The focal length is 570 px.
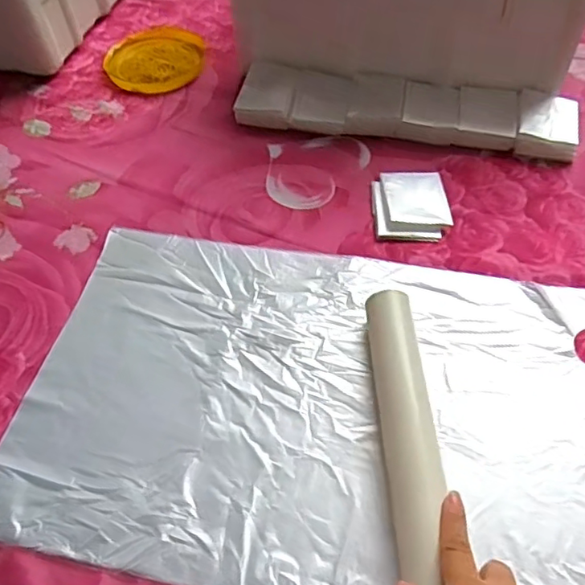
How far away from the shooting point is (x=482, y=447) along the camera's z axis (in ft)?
1.451

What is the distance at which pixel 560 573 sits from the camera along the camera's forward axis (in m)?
0.386

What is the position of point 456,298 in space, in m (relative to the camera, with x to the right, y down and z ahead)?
(0.148, 0.005, 0.521)

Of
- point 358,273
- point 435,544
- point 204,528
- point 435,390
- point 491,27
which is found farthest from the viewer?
point 491,27

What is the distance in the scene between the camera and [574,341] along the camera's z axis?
48.9 centimetres

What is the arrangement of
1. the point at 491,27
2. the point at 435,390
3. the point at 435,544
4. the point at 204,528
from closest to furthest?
the point at 435,544
the point at 204,528
the point at 435,390
the point at 491,27

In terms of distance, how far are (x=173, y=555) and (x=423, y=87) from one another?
559 mm

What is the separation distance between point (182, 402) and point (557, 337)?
12.74 inches

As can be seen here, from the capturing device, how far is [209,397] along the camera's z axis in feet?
1.586

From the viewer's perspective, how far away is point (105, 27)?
820 millimetres

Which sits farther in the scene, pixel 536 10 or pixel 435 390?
pixel 536 10

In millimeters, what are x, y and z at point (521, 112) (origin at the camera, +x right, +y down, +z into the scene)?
(253, -199, 634)

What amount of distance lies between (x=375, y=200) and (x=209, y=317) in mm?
210

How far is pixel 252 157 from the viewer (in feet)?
2.155

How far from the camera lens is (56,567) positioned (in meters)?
0.411

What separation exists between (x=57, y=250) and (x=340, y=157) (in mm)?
319

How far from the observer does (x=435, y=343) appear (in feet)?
1.623

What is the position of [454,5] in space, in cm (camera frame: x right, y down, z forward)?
(17.0, -30.2, 60.3)

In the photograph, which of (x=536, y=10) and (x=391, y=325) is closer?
(x=391, y=325)

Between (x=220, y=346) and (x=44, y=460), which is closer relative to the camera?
(x=44, y=460)

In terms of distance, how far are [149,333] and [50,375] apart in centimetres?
9.1

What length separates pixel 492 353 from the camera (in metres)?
0.485

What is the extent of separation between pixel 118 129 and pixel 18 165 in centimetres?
12.1
